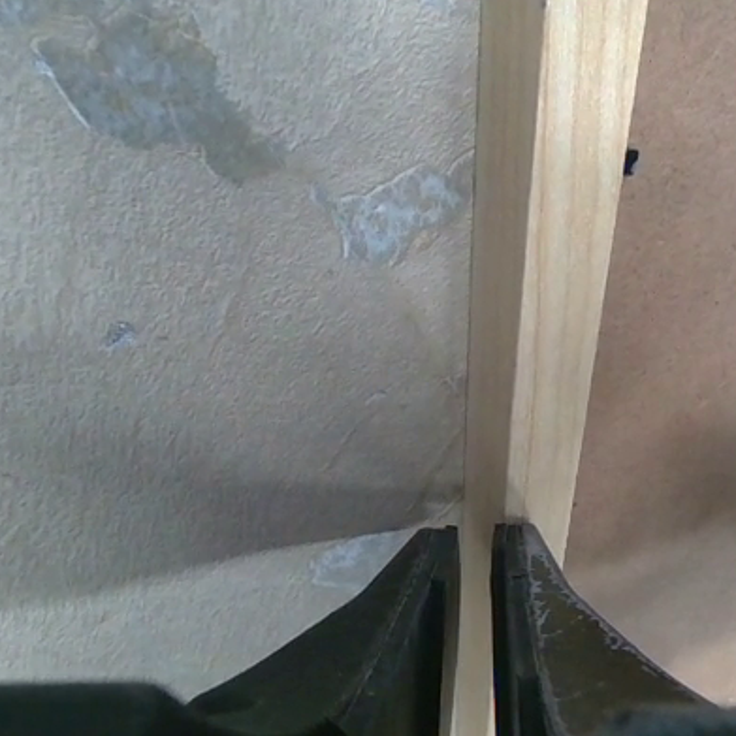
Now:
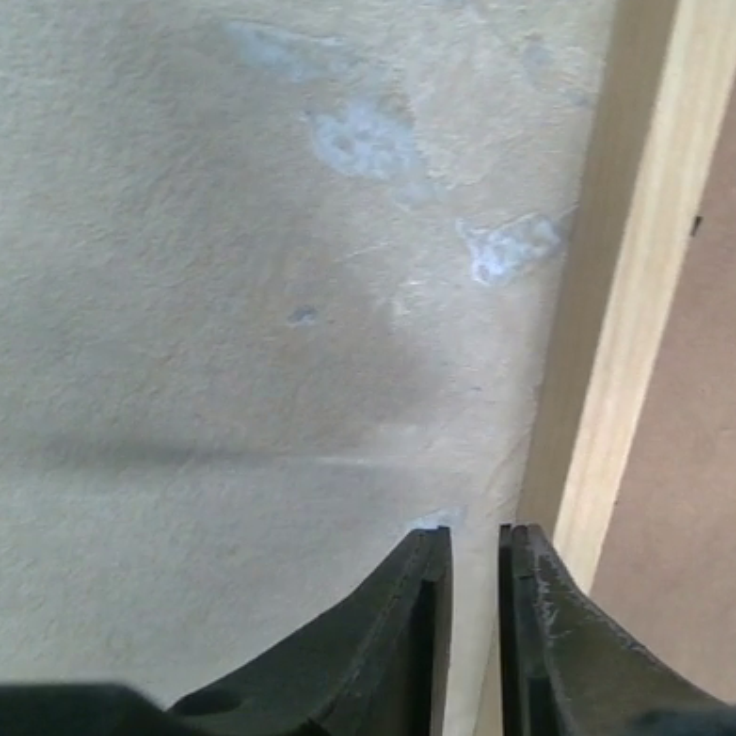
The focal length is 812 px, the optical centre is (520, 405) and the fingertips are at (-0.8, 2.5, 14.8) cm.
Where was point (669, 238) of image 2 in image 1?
[594, 184]
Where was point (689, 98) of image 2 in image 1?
out of view
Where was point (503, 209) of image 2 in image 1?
[372, 167]
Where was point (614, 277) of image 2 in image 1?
[526, 246]
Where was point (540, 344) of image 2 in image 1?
[456, 328]
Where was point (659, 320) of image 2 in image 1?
[597, 288]
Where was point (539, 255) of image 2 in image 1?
[433, 219]
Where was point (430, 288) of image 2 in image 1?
[291, 280]
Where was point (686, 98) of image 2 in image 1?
out of view
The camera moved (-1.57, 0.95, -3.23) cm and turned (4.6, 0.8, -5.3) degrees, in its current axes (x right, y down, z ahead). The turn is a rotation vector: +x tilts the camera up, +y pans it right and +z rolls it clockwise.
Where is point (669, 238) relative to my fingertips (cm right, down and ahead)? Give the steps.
Same point in image 1: (594, 184)
Lens distortion: small
With the camera's turn undone = (594, 184) rotated by (-4.6, -0.8, 5.3) degrees = (598, 260)
Disparity in x = 598 − 669 = -71 px
Pixels from centre = 598 − 520 = 78 px
Depth = (focal length × move right − pixels from centre × move ahead) ÷ disparity = (812 × (-1.57) − 78 × (-3.23)) ÷ (-71) = (-1274.84 − (-251.94)) ÷ (-71) = -1022.9 ÷ (-71) = 14.4 cm
Right of the camera = (x − centre x) × depth ÷ focal length = (669 − 520) × 14.4 ÷ 812 = 2.6 cm
Down from the camera = (y − centre y) × depth ÷ focal length = (238 − 405) × 14.4 ÷ 812 = -3.0 cm
Offset = (right, down, depth) − fingertips = (2.6, -3.0, 14.4) − (-0.8, 2.5, 14.8) = (3.4, -5.5, -0.4) cm
Between the fingers? no
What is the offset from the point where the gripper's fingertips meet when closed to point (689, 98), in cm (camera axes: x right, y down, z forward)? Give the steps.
Same point in image 1: out of view, so can't triangulate
Depth ≈ 13.1 cm
Right of the camera = (x − centre x) × depth ÷ focal length = (689 − 520) × 13.1 ÷ 812 = 2.7 cm
Down from the camera = (y − centre y) × depth ÷ focal length = (98 − 405) × 13.1 ÷ 812 = -5.0 cm
Offset = (right, down, depth) − fingertips = (2.7, -5.0, 13.1) − (-0.8, 2.5, 14.8) = (3.5, -7.5, -1.7) cm
Between the fingers? no
